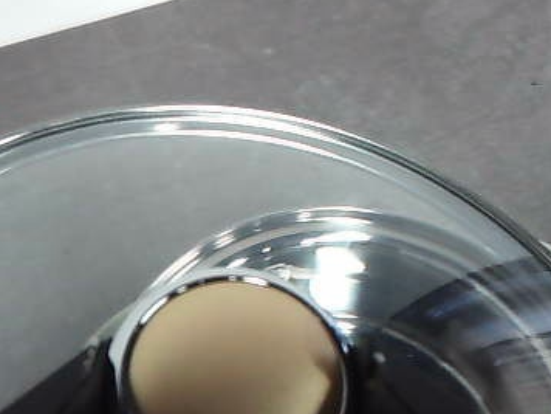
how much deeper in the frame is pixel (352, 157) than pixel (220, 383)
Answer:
The gap is 3.4 in.
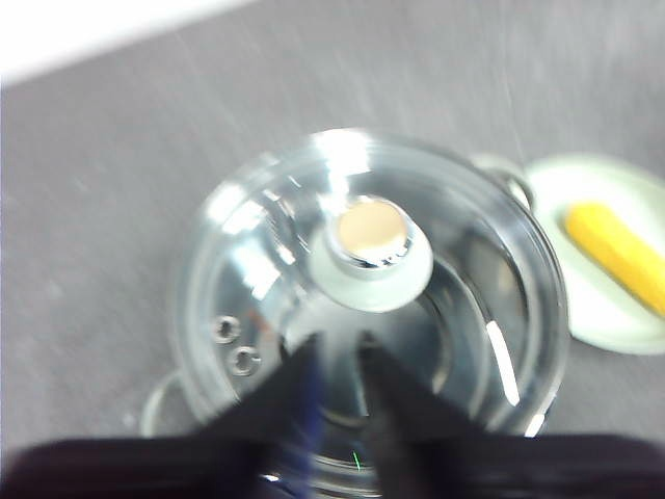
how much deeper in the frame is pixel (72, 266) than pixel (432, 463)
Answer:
The gap is 16.4 in.
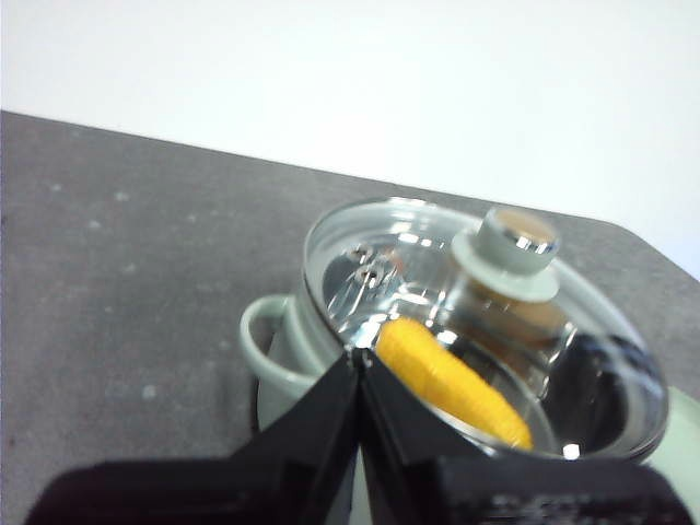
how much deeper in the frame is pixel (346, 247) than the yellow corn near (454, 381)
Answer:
The gap is 2.1 in.
